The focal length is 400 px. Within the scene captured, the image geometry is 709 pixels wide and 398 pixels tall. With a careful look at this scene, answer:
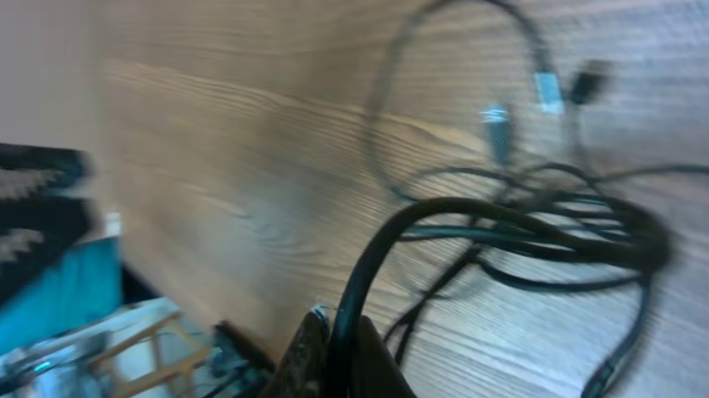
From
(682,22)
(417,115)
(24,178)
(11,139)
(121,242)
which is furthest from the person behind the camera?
(121,242)

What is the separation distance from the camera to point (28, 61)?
0.665 m

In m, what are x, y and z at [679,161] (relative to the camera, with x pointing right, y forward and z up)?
(0.194, 0.237, 0.023)

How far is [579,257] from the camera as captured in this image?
28.2 cm

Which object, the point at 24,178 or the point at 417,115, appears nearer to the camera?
the point at 24,178

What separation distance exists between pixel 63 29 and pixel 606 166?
86.0cm

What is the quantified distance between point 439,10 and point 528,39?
75 mm

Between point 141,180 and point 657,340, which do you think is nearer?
point 657,340

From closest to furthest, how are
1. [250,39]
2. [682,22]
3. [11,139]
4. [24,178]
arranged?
[24,178] → [682,22] → [250,39] → [11,139]

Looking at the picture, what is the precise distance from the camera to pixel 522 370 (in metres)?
0.327

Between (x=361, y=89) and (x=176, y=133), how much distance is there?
0.374 meters

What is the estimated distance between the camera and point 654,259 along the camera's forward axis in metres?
0.254

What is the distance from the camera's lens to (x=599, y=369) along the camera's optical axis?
0.289m

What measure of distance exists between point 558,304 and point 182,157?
0.547 metres

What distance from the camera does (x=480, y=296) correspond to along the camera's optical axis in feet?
1.106

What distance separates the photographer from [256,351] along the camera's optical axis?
56.7 cm

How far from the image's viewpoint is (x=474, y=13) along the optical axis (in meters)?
0.294

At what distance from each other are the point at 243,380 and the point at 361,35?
1.465 feet

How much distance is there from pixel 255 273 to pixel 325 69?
0.297 meters

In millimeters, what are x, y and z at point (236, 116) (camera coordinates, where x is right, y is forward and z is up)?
(-151, 503, 107)

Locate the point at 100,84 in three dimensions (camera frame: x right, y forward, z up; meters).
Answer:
(-0.501, 0.761, 0.226)

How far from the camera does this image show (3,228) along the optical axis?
13.8 centimetres

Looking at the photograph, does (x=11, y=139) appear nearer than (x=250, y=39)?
No
